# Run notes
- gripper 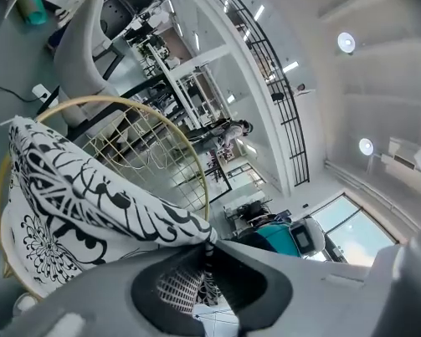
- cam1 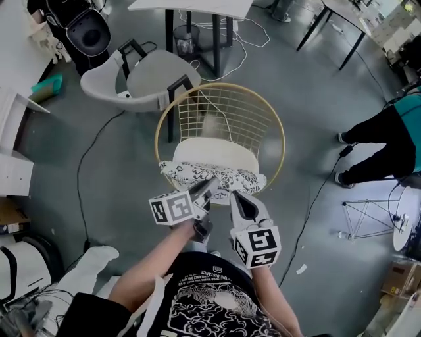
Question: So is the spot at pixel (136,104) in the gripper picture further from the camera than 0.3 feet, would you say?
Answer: yes

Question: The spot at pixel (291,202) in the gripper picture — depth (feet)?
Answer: 13.0 feet

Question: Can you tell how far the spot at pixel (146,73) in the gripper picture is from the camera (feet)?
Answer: 9.9 feet

